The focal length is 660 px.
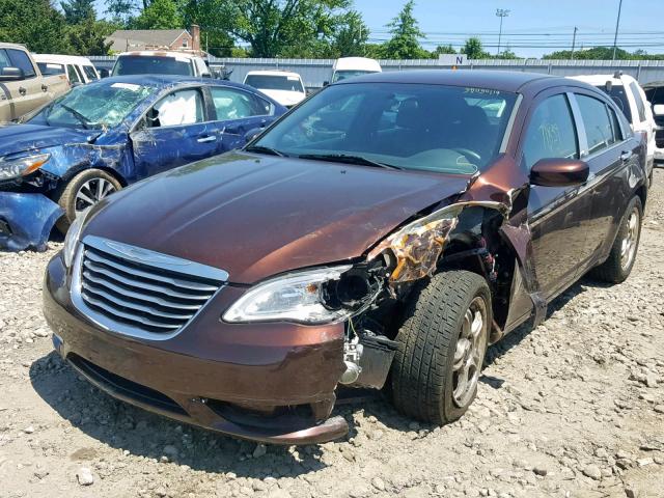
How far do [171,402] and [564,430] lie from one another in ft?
6.62

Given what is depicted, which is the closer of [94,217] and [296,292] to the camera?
[296,292]

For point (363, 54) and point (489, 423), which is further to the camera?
point (363, 54)

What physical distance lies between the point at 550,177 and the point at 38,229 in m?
4.41

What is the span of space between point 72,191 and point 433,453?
449 cm

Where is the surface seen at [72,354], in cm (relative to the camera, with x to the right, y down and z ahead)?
(-123, 50, 312)

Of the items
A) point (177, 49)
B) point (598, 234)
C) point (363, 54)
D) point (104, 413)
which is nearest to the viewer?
point (104, 413)

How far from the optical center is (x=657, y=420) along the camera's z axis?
141 inches

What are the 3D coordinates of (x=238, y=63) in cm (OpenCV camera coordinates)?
(-478, -944, 3353)

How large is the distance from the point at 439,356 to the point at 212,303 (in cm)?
110

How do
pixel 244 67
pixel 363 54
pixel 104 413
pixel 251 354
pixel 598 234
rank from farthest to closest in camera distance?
pixel 363 54, pixel 244 67, pixel 598 234, pixel 104 413, pixel 251 354

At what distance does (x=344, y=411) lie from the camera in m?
3.39

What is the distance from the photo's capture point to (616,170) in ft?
16.9

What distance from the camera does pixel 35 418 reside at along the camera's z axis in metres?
3.23

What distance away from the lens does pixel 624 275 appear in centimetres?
585

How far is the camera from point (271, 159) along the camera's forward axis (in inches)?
157

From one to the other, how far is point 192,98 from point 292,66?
26.8 m

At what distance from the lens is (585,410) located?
12.0ft

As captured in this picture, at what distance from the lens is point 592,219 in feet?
15.5

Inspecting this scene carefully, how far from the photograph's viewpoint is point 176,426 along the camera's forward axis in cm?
318

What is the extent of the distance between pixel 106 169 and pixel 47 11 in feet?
131

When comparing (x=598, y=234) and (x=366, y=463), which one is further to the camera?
(x=598, y=234)

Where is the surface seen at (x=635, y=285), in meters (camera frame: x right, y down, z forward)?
(2.70, 0.33, 5.86)
